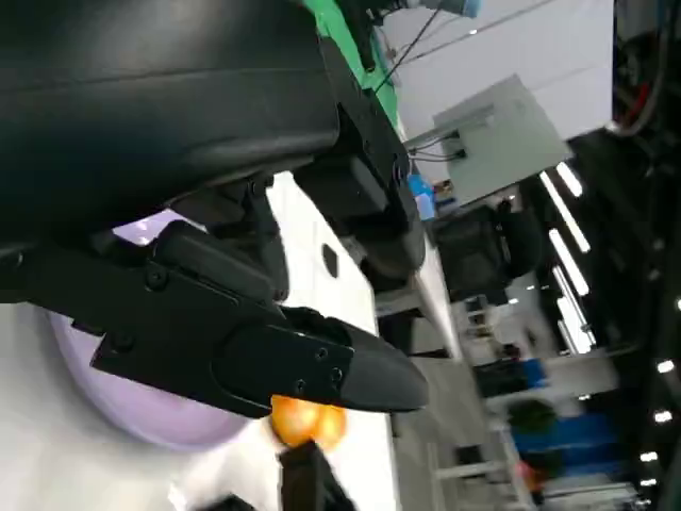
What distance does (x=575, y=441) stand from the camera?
4875 millimetres

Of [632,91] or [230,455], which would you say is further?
[632,91]

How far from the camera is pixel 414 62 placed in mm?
2078

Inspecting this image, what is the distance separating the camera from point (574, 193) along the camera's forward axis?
4764mm

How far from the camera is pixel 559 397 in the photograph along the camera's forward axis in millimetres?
4866

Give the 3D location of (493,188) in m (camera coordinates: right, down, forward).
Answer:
(0.484, -0.226, 1.378)

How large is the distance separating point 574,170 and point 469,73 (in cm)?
328.5

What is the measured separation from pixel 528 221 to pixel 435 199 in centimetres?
93.9

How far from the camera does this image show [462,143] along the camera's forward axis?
1.538 metres

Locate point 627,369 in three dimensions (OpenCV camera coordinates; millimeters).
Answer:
(3180, 1281, 4689)

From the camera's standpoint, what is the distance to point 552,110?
222.2 cm

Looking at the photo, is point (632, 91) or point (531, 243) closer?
point (531, 243)

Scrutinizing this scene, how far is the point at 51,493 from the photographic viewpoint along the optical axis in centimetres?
19.8

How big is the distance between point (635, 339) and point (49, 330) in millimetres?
5800

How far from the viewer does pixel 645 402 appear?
4.668 metres

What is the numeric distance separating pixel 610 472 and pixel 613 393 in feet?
2.964

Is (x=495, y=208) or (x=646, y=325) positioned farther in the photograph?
(x=646, y=325)
